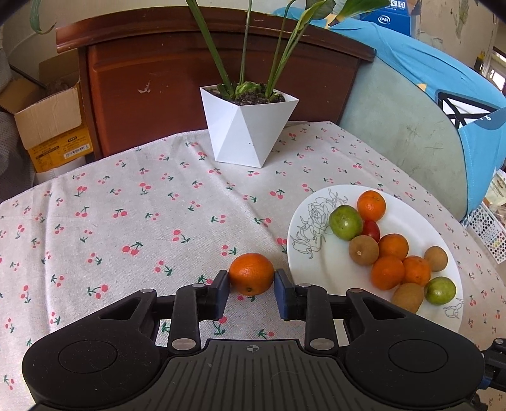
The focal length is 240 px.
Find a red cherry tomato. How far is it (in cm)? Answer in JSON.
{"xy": [371, 229], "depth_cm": 20.5}
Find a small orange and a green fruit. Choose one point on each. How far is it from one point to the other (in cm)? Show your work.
Small orange: at (252, 271), depth ≈ 14.1 cm
Green fruit: at (345, 220), depth ≈ 19.5 cm
Offset in the image plane ≈ 8.6 cm
Depth offset = 19.5 - 14.1 = 5.4 cm
Total distance = sqrt(offset in the image plane^2 + depth offset^2) = sqrt(8.6^2 + 5.4^2) = 10.2 cm
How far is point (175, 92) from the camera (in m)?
0.245
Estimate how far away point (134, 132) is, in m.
0.254
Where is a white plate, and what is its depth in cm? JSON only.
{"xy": [318, 257], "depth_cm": 18.9}
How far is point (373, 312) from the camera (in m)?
0.079
